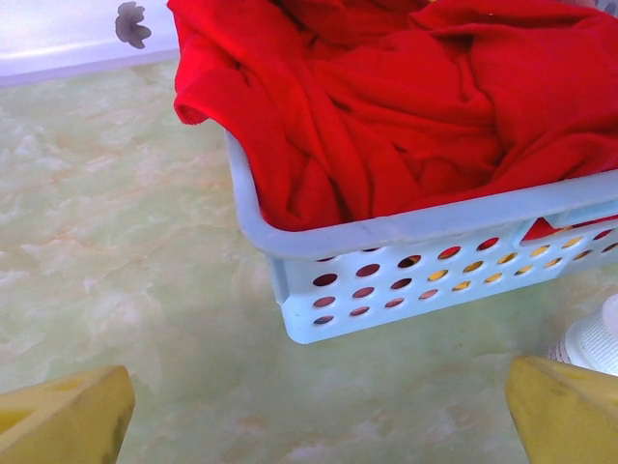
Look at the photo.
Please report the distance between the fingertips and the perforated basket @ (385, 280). 5 centimetres
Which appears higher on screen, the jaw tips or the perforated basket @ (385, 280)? the perforated basket @ (385, 280)
